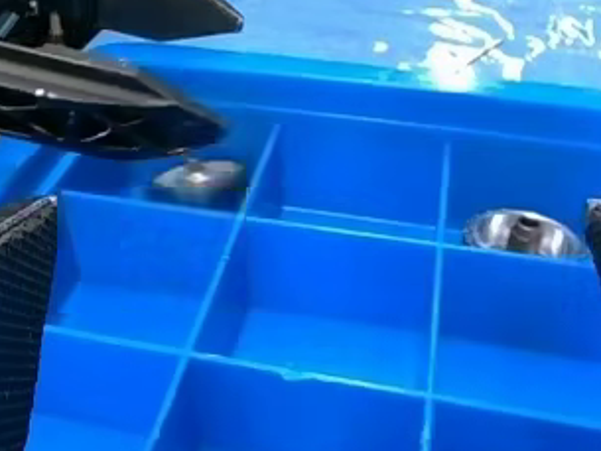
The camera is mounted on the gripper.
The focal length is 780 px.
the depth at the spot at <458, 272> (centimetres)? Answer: 20.9 centimetres
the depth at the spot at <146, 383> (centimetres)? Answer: 18.7 centimetres
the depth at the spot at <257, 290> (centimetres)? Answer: 22.3 centimetres
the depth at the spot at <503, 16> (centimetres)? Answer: 41.2 centimetres
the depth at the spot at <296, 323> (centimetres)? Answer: 22.4 centimetres
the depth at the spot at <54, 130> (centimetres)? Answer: 19.5 centimetres
